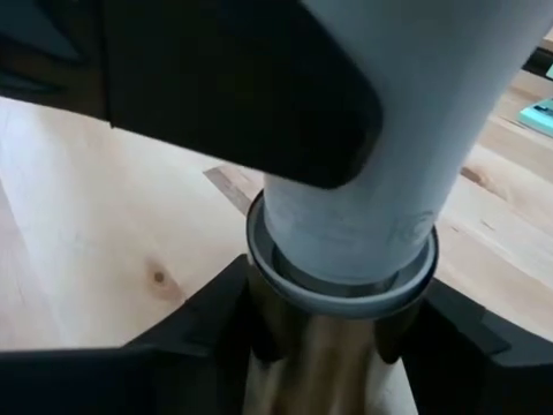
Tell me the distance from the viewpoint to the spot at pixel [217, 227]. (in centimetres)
18 centimetres

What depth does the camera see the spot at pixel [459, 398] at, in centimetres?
7 centimetres

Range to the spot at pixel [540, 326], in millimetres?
149 millimetres

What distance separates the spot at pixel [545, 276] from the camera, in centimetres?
17 centimetres

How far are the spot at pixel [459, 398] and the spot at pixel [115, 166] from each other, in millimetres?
199 millimetres

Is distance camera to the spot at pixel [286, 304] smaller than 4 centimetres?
No

